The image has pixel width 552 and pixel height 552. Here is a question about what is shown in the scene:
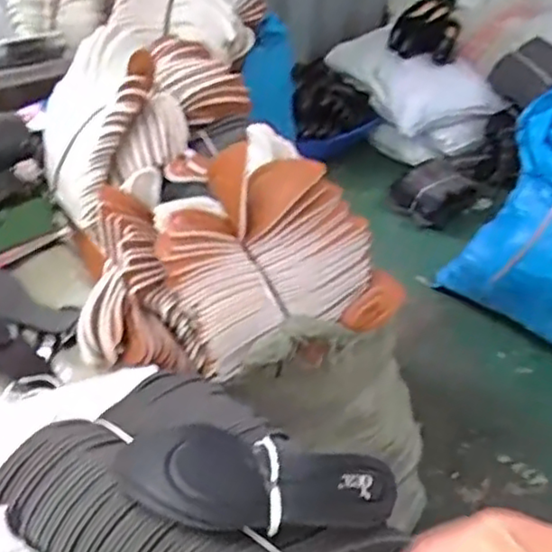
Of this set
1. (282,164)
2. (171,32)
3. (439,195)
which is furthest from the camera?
(439,195)

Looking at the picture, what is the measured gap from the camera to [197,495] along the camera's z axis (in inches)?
20.69

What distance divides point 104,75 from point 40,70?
0.193 meters

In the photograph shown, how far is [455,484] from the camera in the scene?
5.308ft

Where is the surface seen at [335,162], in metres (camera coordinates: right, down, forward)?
(0.254, -0.492, 2.924)

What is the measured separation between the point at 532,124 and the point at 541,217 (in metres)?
0.262

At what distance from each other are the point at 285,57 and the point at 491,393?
41.05 inches

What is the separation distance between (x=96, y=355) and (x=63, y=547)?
351 millimetres

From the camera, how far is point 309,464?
0.563 meters

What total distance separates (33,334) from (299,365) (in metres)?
0.393

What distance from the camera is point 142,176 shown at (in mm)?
933

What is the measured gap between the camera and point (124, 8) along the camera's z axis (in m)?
1.300

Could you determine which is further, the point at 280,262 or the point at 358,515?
the point at 280,262

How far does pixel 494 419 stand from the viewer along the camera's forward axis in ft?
5.722

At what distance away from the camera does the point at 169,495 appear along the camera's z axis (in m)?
0.524

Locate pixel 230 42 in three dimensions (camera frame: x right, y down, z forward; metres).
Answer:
(-0.094, -0.470, 1.355)

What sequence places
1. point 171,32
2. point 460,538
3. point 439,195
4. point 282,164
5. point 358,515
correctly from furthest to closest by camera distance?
point 439,195
point 171,32
point 282,164
point 358,515
point 460,538

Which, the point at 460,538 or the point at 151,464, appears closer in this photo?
the point at 460,538

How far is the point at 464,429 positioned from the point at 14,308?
1.208 meters

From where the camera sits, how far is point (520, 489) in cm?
161.8

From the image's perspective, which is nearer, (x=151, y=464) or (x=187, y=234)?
(x=151, y=464)

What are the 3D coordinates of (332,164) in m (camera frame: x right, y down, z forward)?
(0.244, -0.487, 2.945)

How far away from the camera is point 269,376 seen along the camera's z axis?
0.939 m
